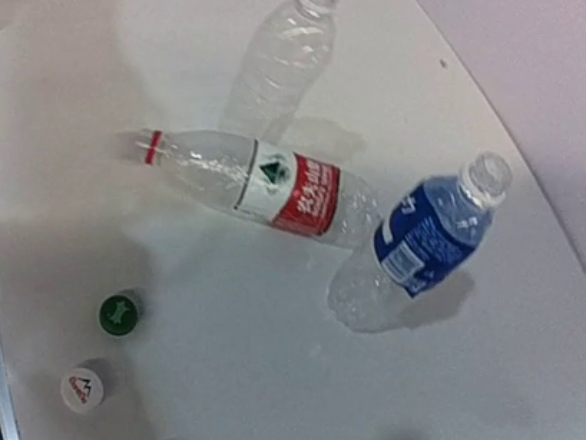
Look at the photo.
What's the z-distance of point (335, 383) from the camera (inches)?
15.7 inches
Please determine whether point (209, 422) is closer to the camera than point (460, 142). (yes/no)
yes
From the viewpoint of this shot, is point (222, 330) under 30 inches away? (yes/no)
yes
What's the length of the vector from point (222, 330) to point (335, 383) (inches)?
4.2 inches
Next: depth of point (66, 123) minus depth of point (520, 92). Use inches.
-9.4 inches
